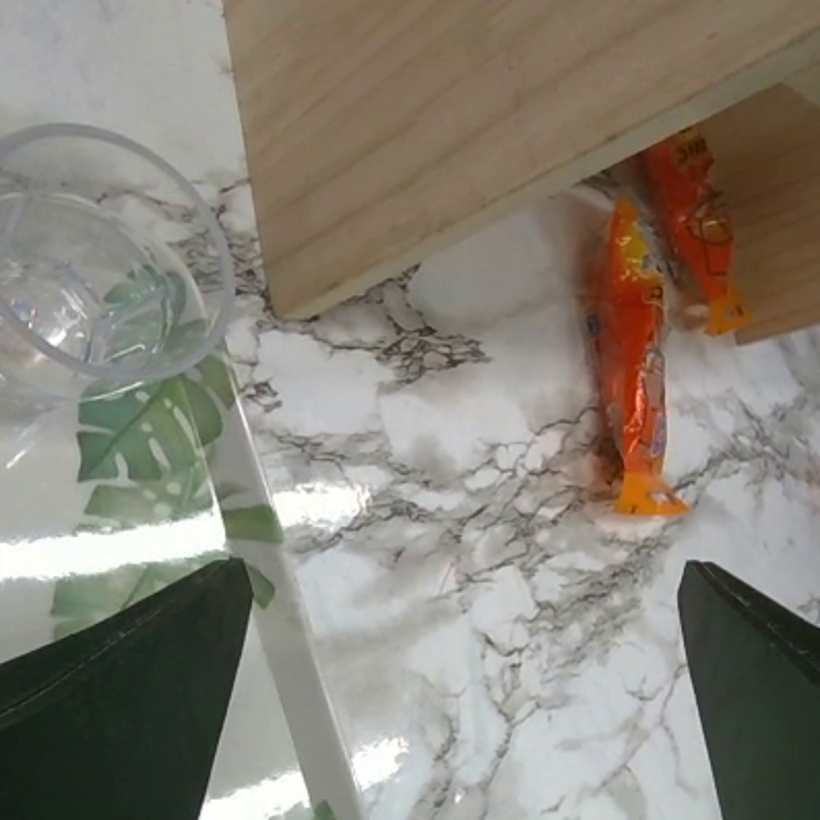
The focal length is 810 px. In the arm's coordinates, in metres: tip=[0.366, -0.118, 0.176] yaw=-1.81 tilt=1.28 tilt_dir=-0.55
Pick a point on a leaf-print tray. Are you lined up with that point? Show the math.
Leaf-print tray: at (15, 564)
Spot straight below the gripper: (130, 631)
Offset right in the image ≈ -0.036 m
Offset up in the image ≈ 0.017 m
Image right, in the arm's axes = (cos(yaw), sin(yaw)) = (cos(-1.81), sin(-1.81)) = (-0.237, -0.972)
Image up, in the arm's axes = (-sin(yaw), cos(yaw)) = (0.972, -0.237)
Move = offset right * image right + offset up * image up = -0.036 * (-0.237, -0.972) + 0.017 * (0.972, -0.237) = (0.025, 0.031) m
Goal = tip + move = (0.366, -0.118) + (0.025, 0.031) = (0.391, -0.087) m
Length of the move = sqrt(0.025^2 + 0.031^2) = 0.040 m
Lined up (within 0.02 m)? 0.040 >= 0.02, so no
